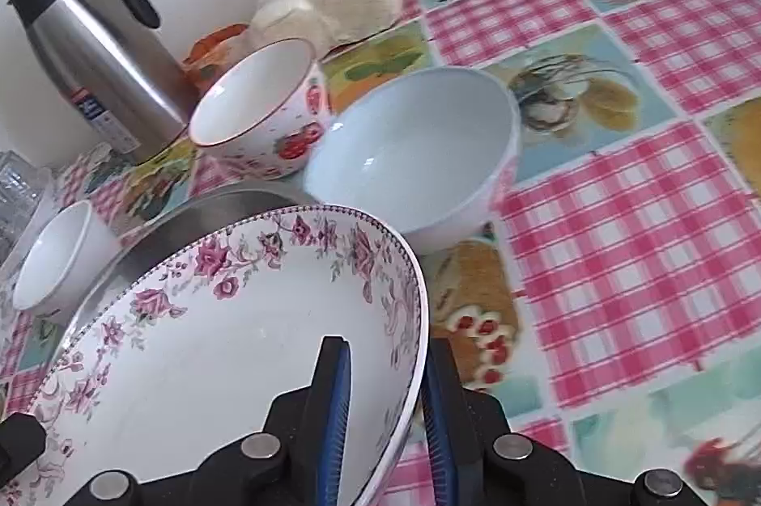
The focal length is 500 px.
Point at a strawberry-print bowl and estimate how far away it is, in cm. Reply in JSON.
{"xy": [290, 112], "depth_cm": 32.0}
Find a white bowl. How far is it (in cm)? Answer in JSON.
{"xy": [420, 152], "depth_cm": 27.3}
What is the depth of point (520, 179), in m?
0.268
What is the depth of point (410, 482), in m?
0.192
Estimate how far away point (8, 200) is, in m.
0.589
